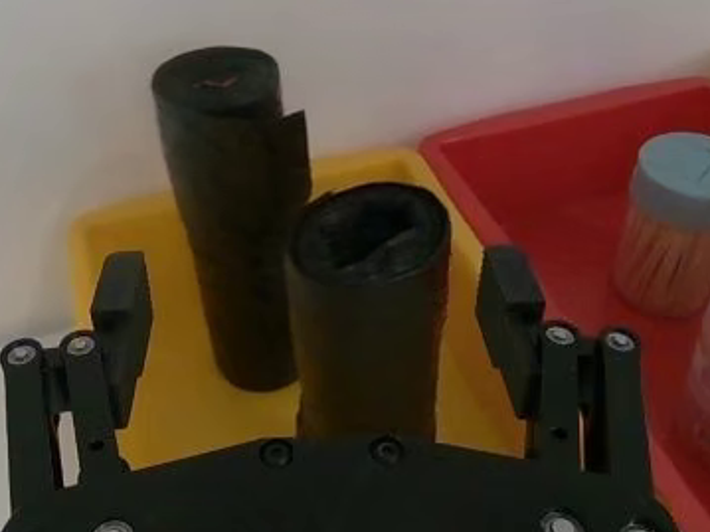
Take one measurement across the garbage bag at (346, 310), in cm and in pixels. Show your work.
Actual size: about 4.5 cm
Edges: (288, 310), (445, 312)
Size in pixels = sqrt((445 - 288)^2 + (312 - 310)^2) = 157 px
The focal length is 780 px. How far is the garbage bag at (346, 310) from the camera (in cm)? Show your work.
Distance = focal length * actual size / size in pixels = 780 * 4.5 / 157 = 22.4 cm
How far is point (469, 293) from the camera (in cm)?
34.6
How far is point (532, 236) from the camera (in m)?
0.45
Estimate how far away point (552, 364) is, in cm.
14.7
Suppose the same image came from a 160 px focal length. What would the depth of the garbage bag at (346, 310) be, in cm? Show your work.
Distance = focal length * actual size / size in pixels = 160 * 4.5 / 157 = 4.6 cm
